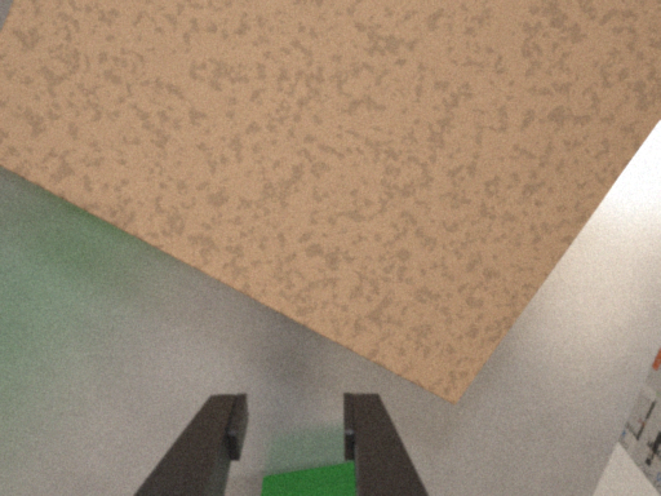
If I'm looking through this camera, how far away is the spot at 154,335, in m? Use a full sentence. In this image, the depth of the spot at 154,335 is roughly 0.290 m.
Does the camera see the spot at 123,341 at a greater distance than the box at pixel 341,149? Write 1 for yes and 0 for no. 1
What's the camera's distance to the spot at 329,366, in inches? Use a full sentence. Looking through the camera, the spot at 329,366 is about 11.7 in away.
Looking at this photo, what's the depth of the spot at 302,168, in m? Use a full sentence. In this image, the depth of the spot at 302,168 is roughly 0.244 m.
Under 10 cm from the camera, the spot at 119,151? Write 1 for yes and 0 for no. 0
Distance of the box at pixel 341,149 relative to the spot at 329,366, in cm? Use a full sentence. The straight-line distance between the spot at 329,366 and the box at pixel 341,149 is 11.0 cm.
